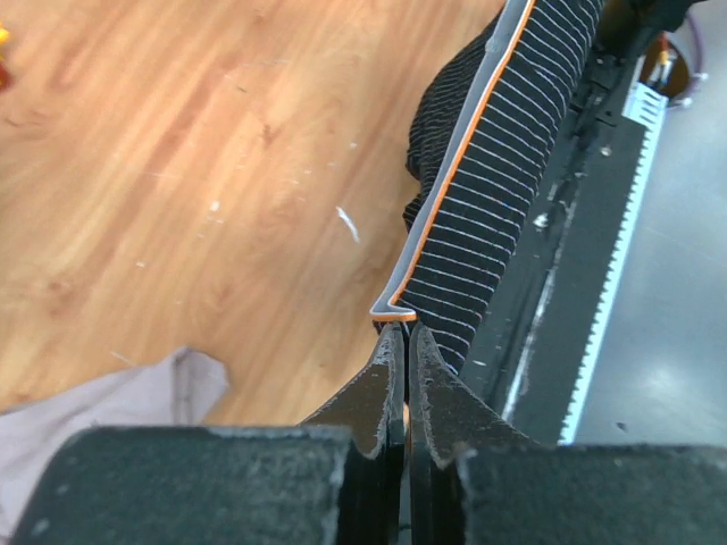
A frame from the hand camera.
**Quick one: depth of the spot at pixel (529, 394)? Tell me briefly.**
Roughly 403 mm.

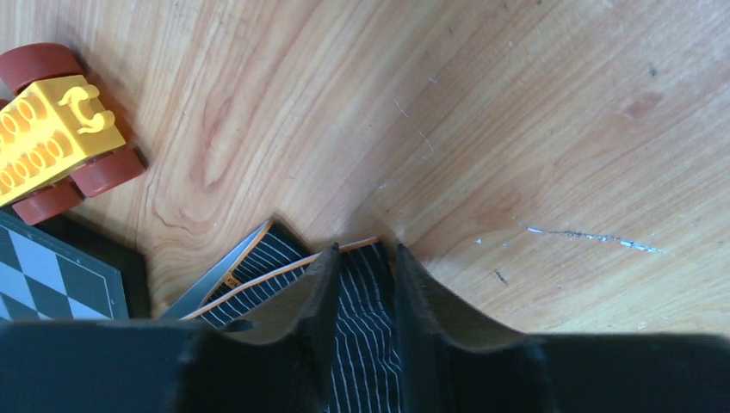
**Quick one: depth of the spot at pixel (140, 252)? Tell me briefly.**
Roughly 217 mm.

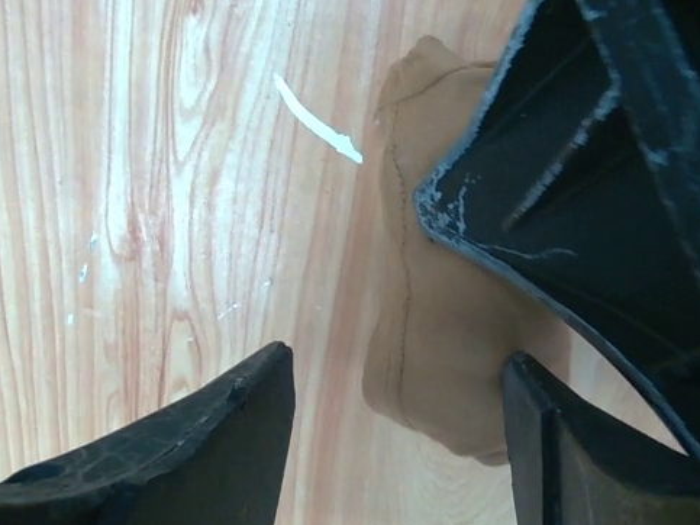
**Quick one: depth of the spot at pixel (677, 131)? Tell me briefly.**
Roughly 76 mm.

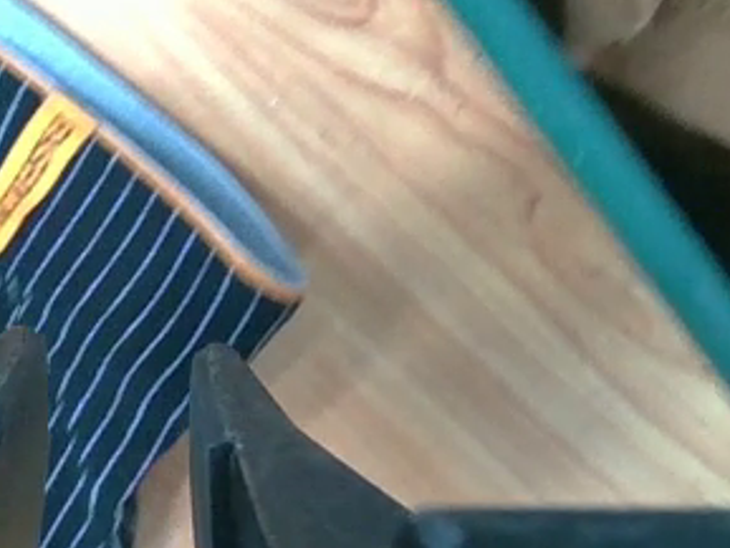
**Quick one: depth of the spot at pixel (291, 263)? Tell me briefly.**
Roughly 187 mm.

